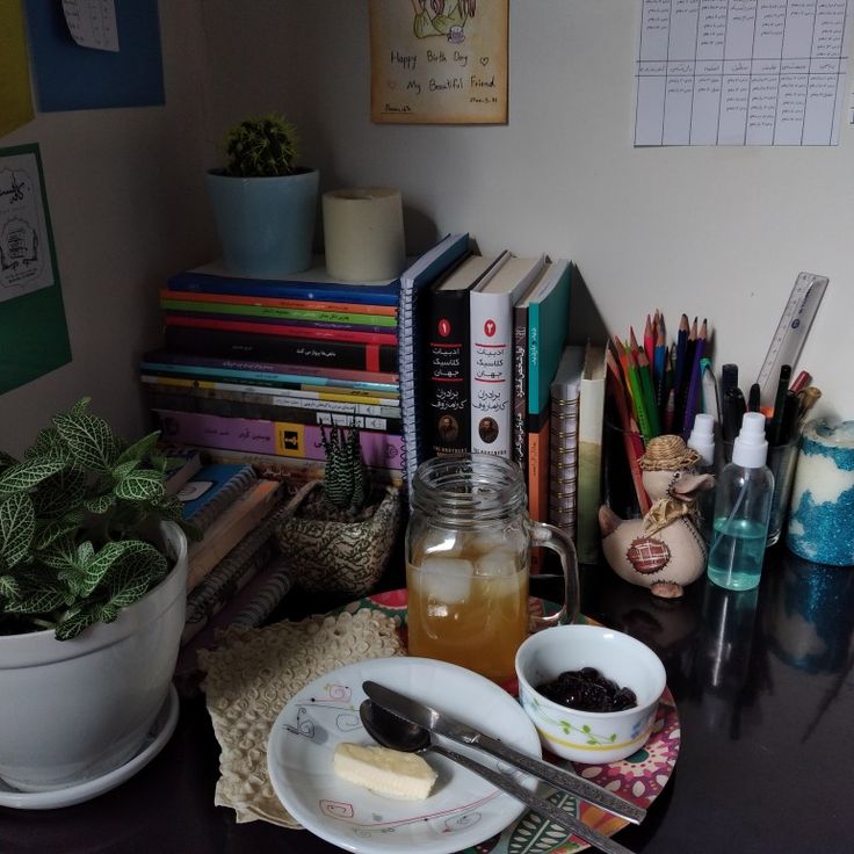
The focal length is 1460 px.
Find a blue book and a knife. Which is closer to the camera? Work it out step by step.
Blue book: at (287, 286), depth: about 122.7 cm
Knife: at (501, 752), depth: about 97.8 cm
Depths: 97.8 < 122.7
Answer: knife
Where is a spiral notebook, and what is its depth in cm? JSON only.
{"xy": [412, 342], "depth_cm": 117.8}
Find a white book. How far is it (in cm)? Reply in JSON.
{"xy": [494, 352], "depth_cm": 116.7}
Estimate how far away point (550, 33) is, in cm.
122.1
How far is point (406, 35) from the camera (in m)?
1.251
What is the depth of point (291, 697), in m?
1.044
